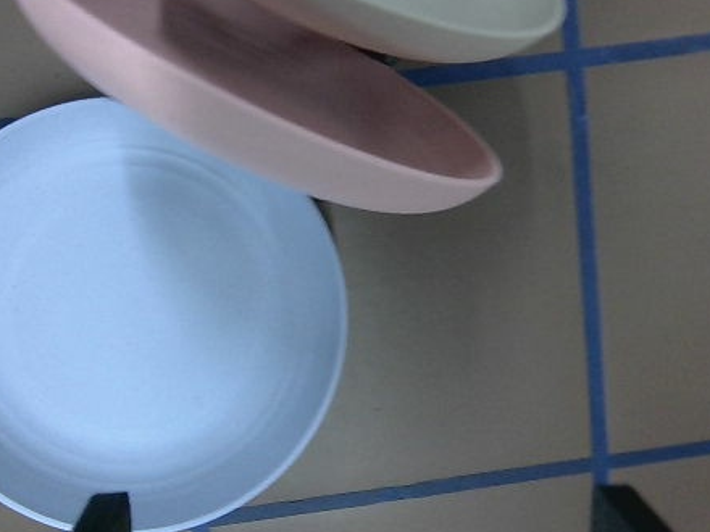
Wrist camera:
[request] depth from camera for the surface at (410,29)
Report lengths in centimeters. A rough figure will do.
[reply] Approx. 24 centimeters
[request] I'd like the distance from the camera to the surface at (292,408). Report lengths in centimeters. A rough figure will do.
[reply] Approx. 38 centimeters
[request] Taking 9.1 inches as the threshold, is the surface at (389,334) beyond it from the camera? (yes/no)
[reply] Yes
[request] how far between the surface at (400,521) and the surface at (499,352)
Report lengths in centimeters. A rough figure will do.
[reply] Approx. 12 centimeters
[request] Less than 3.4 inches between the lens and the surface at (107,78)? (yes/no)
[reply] No
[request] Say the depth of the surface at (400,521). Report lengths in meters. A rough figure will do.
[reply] Approx. 0.46 meters
